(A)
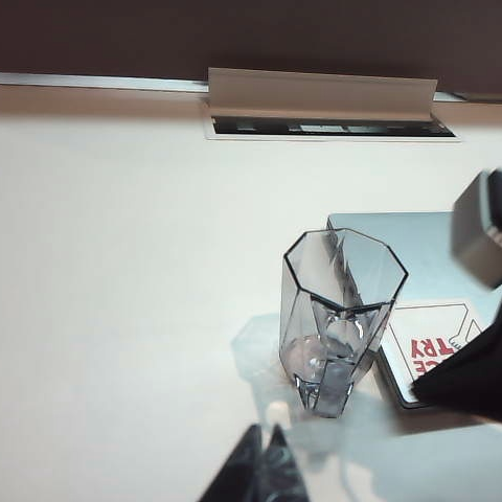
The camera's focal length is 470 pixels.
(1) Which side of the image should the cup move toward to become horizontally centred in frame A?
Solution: Left
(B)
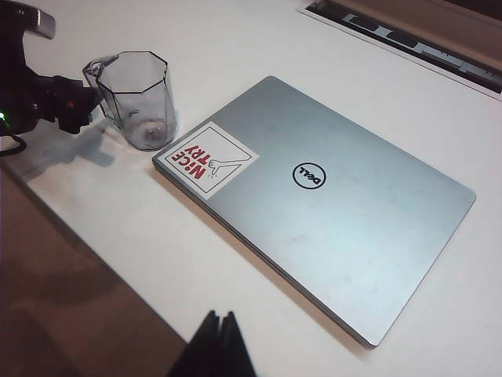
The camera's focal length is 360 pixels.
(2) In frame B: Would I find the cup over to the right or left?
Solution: Left
